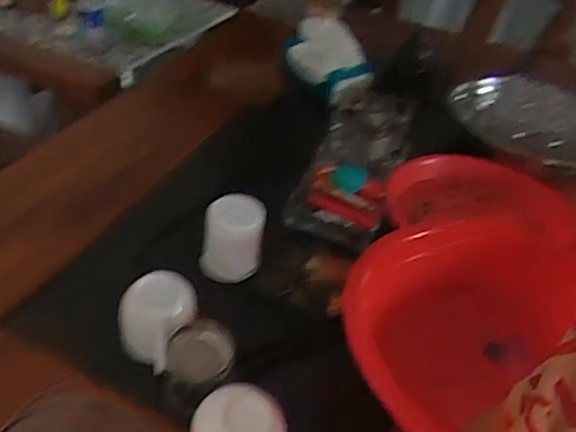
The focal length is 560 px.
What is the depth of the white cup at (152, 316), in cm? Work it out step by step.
Edge pixels: (179, 273), (128, 356)
True span ~ 9.7 cm
Span in pixels = sqrt((179 - 128)**2 + (356 - 273)**2) = 97 px
Distance from the camera = focal length * true span / span in pixels = 560 * 9.7 / 97 = 56.0 cm
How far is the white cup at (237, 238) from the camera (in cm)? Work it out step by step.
Edge pixels: (232, 193), (232, 283)
True span ~ 10.5 cm
Span in pixels = 283 - 193 = 90 px
Distance from the camera = focal length * true span / span in pixels = 560 * 10.5 / 90 = 65.3 cm
